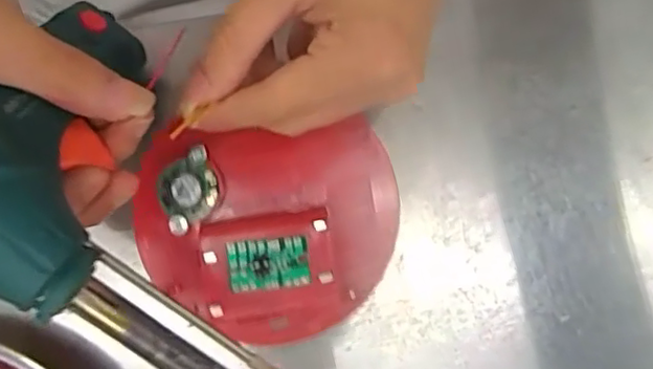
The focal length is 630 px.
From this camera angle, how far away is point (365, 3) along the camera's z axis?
8.52 inches

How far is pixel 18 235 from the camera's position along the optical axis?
18.8 centimetres

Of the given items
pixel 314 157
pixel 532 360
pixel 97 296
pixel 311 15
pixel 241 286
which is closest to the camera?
pixel 97 296

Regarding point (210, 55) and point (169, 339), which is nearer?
point (169, 339)

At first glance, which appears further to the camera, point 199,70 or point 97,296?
point 199,70

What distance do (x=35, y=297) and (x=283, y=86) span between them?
10.6cm

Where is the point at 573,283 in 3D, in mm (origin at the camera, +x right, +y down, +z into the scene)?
(214, 85, 546)

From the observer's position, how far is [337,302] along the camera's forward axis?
29.2 cm

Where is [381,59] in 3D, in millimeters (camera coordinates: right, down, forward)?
(19, -43, 216)

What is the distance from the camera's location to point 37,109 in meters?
0.227

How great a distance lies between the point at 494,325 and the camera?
1.947ft

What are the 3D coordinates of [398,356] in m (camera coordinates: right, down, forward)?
(0.034, 0.082, 0.303)

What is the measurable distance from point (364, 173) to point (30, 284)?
0.162 meters

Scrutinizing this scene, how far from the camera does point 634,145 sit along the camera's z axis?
32.1 cm

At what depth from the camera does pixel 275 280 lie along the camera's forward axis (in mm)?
285

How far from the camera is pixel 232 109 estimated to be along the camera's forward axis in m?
0.239

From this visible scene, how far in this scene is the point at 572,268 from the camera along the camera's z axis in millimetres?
549

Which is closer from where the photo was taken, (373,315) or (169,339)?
(169,339)

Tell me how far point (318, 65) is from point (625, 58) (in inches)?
7.94

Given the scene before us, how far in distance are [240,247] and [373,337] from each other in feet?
0.258

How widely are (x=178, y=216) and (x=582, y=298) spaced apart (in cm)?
38.3

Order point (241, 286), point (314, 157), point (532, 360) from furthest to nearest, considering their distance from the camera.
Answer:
point (532, 360)
point (314, 157)
point (241, 286)

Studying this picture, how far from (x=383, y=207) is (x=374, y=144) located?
0.101 feet
